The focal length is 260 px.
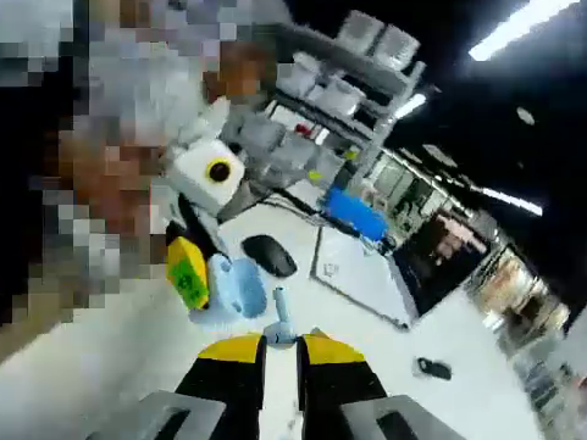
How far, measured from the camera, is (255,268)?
0.604 ft

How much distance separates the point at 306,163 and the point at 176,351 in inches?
78.84

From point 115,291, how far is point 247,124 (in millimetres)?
2047

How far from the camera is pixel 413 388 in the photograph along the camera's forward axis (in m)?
0.315

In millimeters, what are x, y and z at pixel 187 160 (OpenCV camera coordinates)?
(-97, -54, 217)

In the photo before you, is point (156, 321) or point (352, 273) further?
point (352, 273)

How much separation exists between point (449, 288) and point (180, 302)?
1.603ft

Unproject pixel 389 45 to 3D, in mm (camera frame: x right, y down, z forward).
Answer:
(846, -1495, 1728)

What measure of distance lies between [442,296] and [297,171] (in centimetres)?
163.0

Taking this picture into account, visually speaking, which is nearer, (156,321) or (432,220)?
(156,321)

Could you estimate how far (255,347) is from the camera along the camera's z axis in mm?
93

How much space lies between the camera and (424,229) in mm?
709

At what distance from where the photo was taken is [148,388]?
14.9 centimetres

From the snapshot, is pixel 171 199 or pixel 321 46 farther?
pixel 321 46

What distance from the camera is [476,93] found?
7.645 ft

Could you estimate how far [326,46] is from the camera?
187.8 cm

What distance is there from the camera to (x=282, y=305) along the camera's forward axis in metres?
0.133
